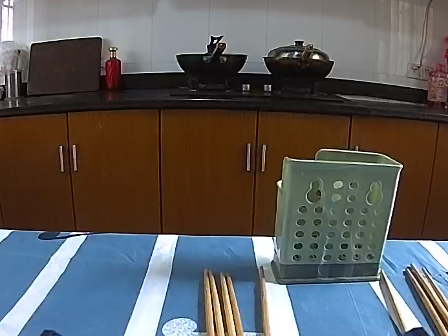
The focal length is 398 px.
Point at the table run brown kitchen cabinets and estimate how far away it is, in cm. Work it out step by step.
Location: (205, 172)
Endpoints: (161, 171), (254, 173)
Apparent size = √((254 − 161)² + (173 − 171)²) = 93 px
Physical size ≈ 36.7 cm
Depth = focal length × physical size ÷ apparent size = 398 × 36.7 ÷ 93 = 157.1 cm
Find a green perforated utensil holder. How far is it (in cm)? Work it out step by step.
Location: (337, 220)
Endpoints: (327, 282), (344, 150)
Apparent size = √((344 − 327)² + (282 − 150)²) = 133 px
Physical size ≈ 15.4 cm
Depth = focal length × physical size ÷ apparent size = 398 × 15.4 ÷ 133 = 46.1 cm
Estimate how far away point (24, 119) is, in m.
1.423
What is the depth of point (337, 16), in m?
1.846
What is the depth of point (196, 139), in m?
1.497
